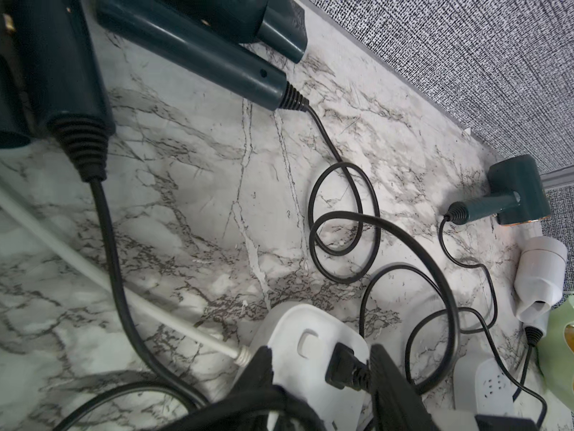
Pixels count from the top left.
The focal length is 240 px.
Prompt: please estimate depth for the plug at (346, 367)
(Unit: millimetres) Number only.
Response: 136

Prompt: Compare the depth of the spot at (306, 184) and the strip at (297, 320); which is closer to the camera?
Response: strip at (297, 320)

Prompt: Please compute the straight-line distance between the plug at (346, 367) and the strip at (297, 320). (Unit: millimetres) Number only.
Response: 38

